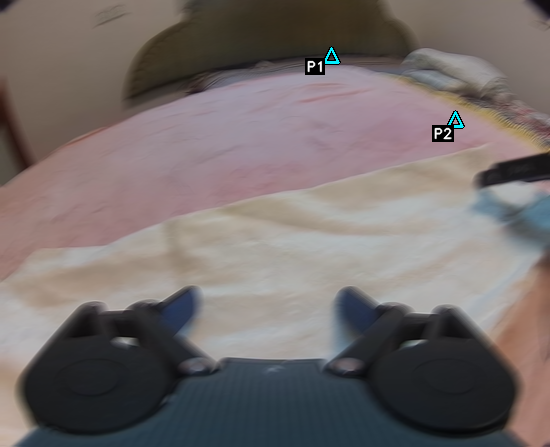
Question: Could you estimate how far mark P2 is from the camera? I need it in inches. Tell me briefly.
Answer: From the lens, mark P2 is about 14.6 in away.

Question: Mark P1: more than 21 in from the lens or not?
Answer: yes

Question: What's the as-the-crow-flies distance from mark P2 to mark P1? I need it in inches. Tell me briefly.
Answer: distance from mark P2 to mark P1 is roughly 50.4 in

